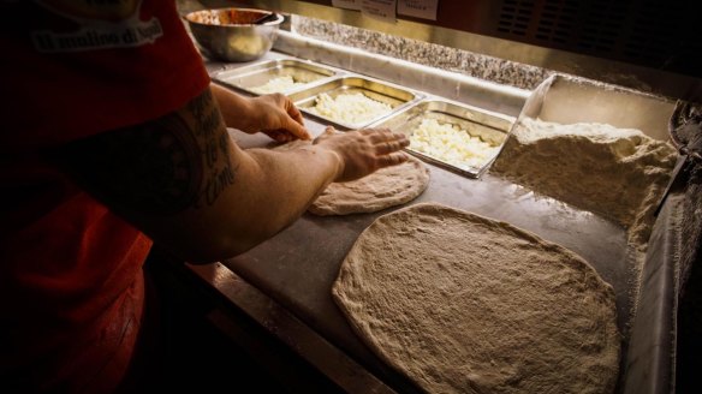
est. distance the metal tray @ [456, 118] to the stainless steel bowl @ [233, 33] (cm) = 63.6
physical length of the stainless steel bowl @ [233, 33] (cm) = 24.0
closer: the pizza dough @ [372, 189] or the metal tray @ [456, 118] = pizza dough
